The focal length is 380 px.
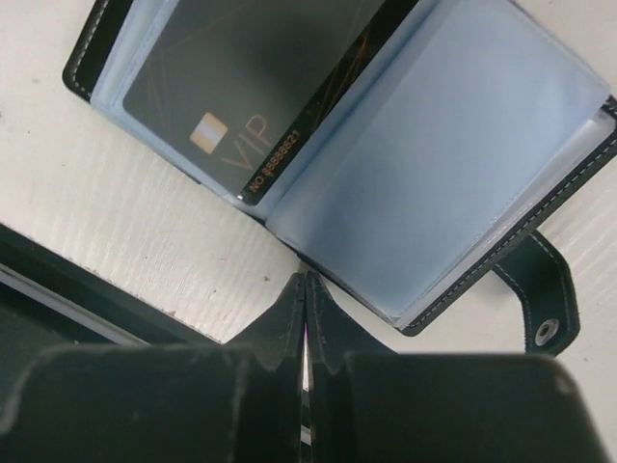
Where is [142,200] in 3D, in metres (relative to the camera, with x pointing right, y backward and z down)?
(-0.065, -0.146, -0.014)

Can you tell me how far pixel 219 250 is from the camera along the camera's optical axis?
152 millimetres

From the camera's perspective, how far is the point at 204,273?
0.513 feet

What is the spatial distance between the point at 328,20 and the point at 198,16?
0.125 ft

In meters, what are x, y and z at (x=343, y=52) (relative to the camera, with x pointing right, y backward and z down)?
(0.010, -0.109, -0.053)

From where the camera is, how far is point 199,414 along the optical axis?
0.030 metres

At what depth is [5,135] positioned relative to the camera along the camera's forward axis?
0.464ft

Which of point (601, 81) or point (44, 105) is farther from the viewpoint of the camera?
point (44, 105)

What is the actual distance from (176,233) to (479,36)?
0.124 meters

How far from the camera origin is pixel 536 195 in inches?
4.62

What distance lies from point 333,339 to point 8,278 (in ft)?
0.549

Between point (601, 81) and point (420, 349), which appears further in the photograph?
point (420, 349)

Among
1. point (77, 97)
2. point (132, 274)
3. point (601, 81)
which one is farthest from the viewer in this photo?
point (132, 274)

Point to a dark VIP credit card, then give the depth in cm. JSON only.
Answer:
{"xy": [232, 92], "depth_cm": 11.6}

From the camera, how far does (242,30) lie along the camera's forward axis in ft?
0.358

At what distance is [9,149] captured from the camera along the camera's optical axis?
0.471 ft

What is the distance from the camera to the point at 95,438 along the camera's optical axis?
0.096ft

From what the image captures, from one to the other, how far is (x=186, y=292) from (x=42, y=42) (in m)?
0.104
